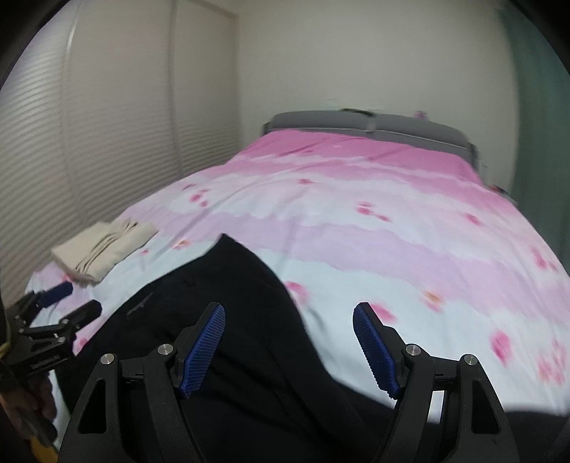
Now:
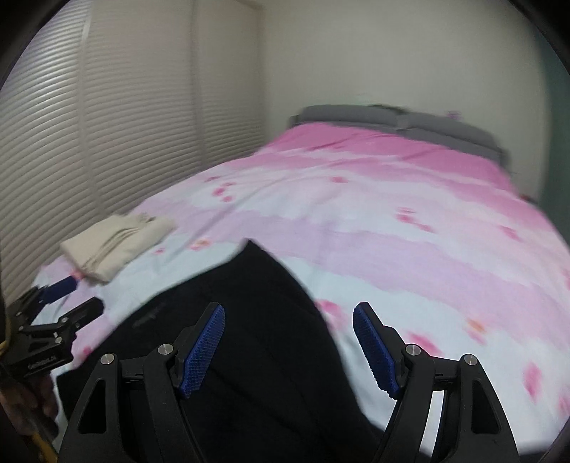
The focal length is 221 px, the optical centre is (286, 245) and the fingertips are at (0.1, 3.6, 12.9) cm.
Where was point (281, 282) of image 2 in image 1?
[256, 270]
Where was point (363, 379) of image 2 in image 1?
[324, 341]
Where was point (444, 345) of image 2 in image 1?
[400, 313]
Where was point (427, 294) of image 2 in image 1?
[383, 273]
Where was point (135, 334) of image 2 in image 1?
[128, 325]
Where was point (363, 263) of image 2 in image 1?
[324, 250]
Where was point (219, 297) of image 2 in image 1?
[200, 284]
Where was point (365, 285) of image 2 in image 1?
[326, 267]
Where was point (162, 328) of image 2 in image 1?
[153, 320]
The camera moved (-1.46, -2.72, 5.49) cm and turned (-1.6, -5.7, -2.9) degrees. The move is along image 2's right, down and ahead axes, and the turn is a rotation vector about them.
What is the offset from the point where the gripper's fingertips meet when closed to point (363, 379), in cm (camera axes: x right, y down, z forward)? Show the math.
Match in image 1: (324, 341)
Lens distortion: too large to triangulate
Depth ≈ 19.7 cm
Right of the camera ≈ 8.4 cm
Down from the camera ≈ 14.6 cm
Offset = (right, down, depth) − fingertips = (8.4, 14.6, 19.7) − (0.1, 3.6, 12.9) = (8.3, 11.0, 6.8) cm
Between the fingers? no
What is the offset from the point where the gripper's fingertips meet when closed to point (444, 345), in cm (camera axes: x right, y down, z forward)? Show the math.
Match in image 1: (400, 313)
Lens distortion: too large to triangulate
Depth ≈ 19.7 cm
Right of the camera ≈ 19.4 cm
Down from the camera ≈ 12.2 cm
Offset = (right, down, depth) − fingertips = (19.4, 12.2, 19.7) − (0.1, 3.6, 12.9) = (19.3, 8.6, 6.8) cm
Between the fingers? no
